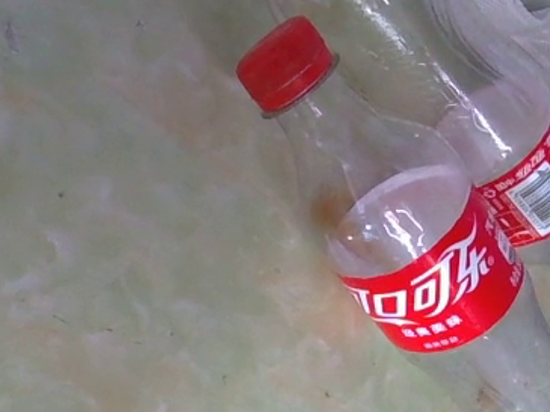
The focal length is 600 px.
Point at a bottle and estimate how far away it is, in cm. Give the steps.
Position in the image: (417, 246)
Endpoints: (356, 299), (491, 214)
Size in the image = √((491 - 356)² + (299 - 214)²) = 160 px
True size ≈ 5.9 cm
Distance = focal length × true size / size in the image = 600 × 5.9 / 160 = 22.1 cm
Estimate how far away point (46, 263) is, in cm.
18.8
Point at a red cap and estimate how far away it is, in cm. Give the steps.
Position in the image: (290, 61)
Endpoints: (249, 94), (321, 36)
Size in the image = √((321 - 249)² + (94 - 36)²) = 92 px
True size ≈ 2.9 cm
Distance = focal length × true size / size in the image = 600 × 2.9 / 92 = 18.9 cm
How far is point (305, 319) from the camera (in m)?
0.247
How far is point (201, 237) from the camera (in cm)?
21.9
